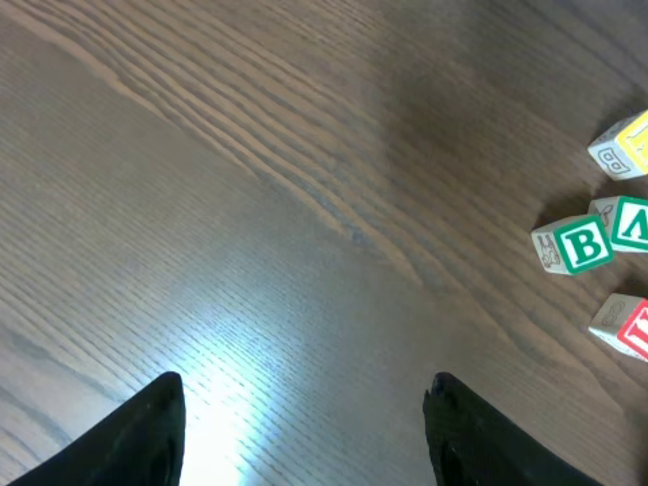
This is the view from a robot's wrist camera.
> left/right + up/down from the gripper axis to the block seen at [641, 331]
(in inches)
right: 8.2 in, down: 3.6 in
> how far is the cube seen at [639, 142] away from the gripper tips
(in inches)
about 11.2 in
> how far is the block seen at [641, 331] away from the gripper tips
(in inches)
about 10.6 in
